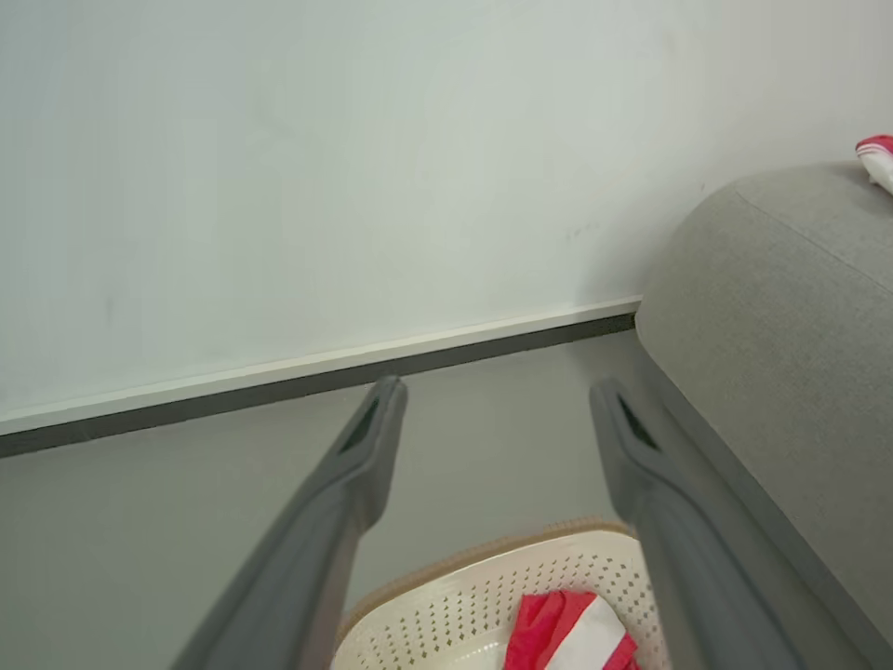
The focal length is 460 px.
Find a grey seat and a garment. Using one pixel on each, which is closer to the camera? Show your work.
Grey seat: pixel (866, 347), depth ≈ 36.2 cm
Garment: pixel (568, 629), depth ≈ 41.3 cm
Comparison: 36.2 < 41.3
Answer: grey seat
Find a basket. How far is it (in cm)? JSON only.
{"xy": [432, 622], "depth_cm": 38.7}
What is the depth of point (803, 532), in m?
0.437
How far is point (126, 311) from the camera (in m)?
0.494
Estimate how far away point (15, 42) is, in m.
0.325
